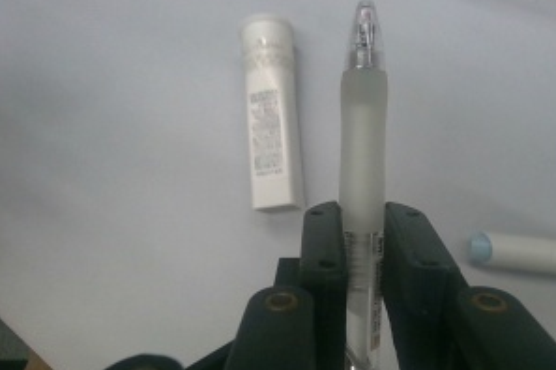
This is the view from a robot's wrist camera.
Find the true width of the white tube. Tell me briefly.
Looks like 2.3 cm.
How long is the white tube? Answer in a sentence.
It's about 9.1 cm long.
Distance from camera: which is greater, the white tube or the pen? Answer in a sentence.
It's the white tube.
